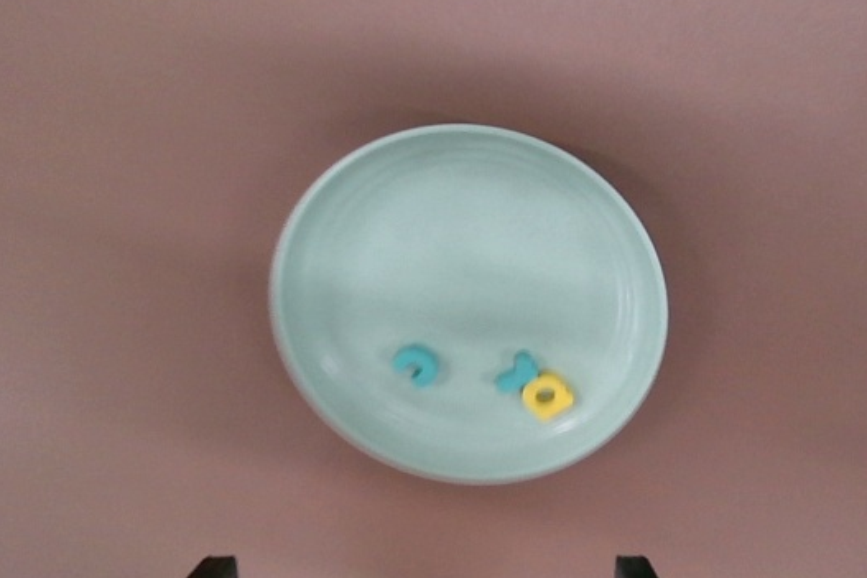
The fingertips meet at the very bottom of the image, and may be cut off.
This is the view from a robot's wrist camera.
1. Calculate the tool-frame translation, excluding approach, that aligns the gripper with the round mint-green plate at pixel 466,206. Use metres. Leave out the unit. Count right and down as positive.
[0.009, -0.109]
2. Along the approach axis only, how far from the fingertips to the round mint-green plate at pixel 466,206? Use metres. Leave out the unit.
0.163
